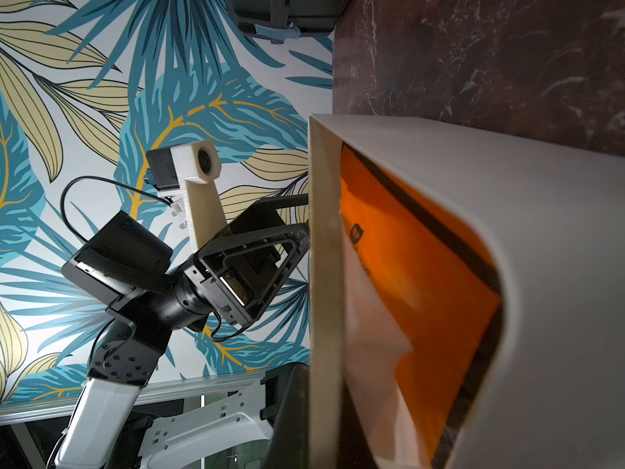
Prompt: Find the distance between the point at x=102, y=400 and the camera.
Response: about 30.5 centimeters

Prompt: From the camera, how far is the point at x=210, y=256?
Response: about 21.2 centimeters

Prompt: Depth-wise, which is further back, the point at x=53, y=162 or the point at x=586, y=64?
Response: the point at x=53, y=162

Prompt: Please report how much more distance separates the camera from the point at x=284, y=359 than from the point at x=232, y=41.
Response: about 27.0 centimeters

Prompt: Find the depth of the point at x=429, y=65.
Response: about 20.1 centimeters

